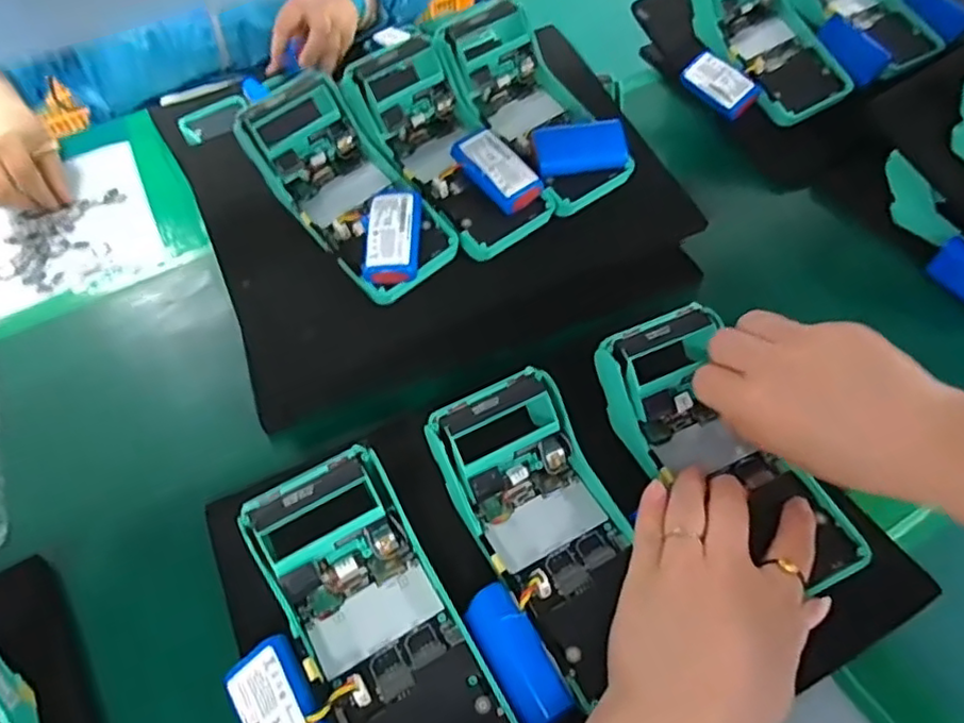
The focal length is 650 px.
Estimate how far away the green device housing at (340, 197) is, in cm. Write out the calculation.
Endpoints: (266, 92), (422, 282)
Physical span ≈ 17.7 cm
Span in pixels = sqrt((422 - 266)^2 + (282 - 92)^2) = 246 px
Distance = focal length * physical span / span in pixels = 650 * 17.7 / 246 = 46.8 cm
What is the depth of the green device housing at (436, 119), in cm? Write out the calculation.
Endpoints: (372, 51), (517, 243)
Physical span ≈ 17.7 cm
Span in pixels = sqrt((517 - 372)^2 + (243 - 51)^2) = 241 px
Distance = focal length * physical span / span in pixels = 650 * 17.7 / 241 = 47.7 cm
